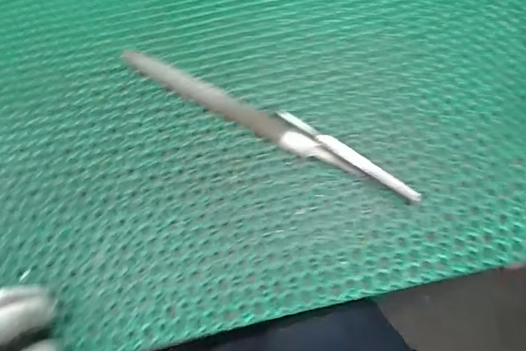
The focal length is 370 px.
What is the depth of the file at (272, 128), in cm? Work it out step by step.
Edges: (123, 51), (421, 199)
Physical span ≈ 29.3 cm
Span in pixels = √((421 − 123)² + (199 − 51)²) = 333 px
Depth = focal length × physical span ÷ span in pixels = 370 × 29.3 ÷ 333 = 32.6 cm
